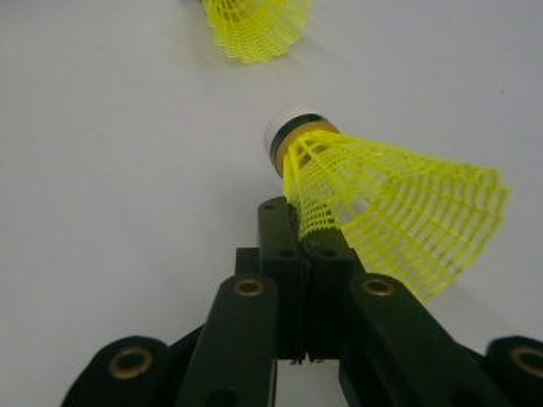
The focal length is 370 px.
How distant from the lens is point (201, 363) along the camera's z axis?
0.176 ft

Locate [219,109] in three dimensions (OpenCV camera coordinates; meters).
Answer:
(-0.028, -0.050, 0.197)

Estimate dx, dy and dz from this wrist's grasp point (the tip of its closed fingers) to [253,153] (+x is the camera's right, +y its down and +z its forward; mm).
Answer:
(-14, -33, 68)

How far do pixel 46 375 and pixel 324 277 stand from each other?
9.9 centimetres

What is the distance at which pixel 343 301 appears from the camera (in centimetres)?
7.5

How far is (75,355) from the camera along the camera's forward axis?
11.9 centimetres

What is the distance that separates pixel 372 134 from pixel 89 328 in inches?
6.27

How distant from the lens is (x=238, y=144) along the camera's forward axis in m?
0.182

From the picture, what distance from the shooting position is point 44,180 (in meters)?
0.157

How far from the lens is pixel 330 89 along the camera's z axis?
0.217 metres

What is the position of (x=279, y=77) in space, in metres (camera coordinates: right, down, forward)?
(0.004, -0.075, 0.219)

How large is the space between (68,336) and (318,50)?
0.212 meters

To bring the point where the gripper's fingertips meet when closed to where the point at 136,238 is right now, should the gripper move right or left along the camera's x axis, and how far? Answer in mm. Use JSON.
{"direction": "left", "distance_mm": 59}

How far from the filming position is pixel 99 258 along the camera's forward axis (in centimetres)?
14.0

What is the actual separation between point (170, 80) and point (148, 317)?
136mm

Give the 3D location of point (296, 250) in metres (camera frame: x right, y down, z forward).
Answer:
(0.005, 0.010, 0.082)

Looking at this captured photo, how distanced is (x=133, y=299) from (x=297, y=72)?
16.1 cm

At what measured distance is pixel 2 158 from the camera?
162 millimetres

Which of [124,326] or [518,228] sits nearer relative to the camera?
[124,326]

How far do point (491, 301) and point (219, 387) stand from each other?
13.6cm

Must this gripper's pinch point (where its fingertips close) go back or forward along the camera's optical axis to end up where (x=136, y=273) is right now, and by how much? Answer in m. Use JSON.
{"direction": "forward", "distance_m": 0.025}

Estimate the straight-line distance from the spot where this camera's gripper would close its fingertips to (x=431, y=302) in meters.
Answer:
0.063

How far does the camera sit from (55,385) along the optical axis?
113 millimetres

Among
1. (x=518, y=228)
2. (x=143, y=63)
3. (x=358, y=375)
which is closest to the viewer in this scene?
(x=358, y=375)

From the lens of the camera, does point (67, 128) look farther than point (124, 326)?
Yes

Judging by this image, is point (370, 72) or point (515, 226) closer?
point (515, 226)

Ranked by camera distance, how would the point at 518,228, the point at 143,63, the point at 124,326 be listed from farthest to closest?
the point at 143,63 → the point at 518,228 → the point at 124,326
